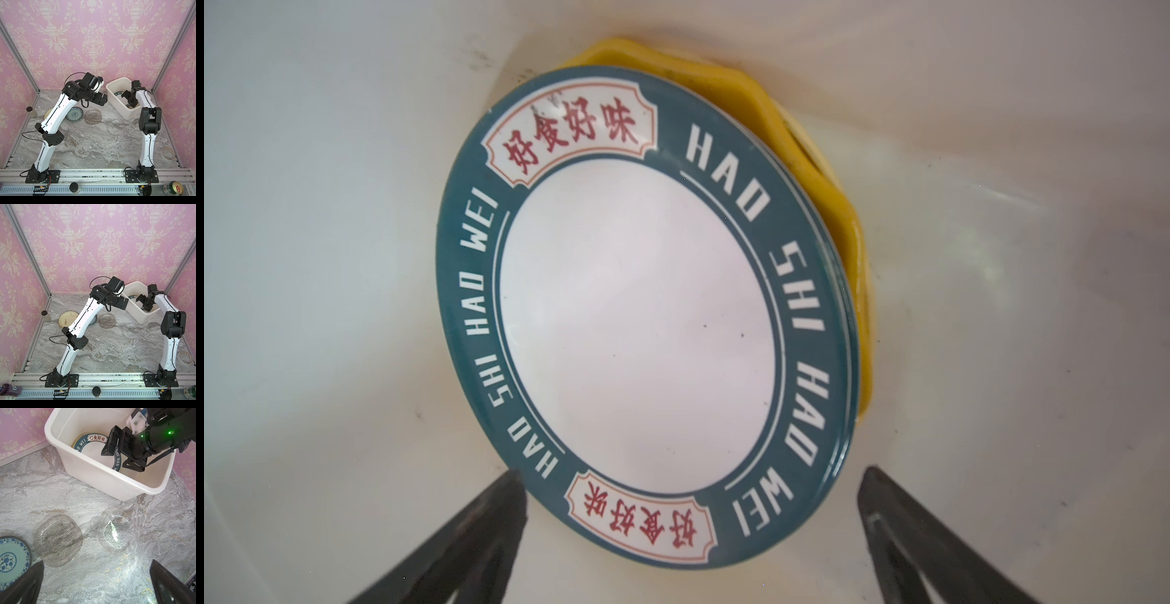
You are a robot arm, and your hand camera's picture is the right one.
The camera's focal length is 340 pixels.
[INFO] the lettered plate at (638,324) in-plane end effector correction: 2 cm left, 1 cm up
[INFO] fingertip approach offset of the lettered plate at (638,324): 6 cm
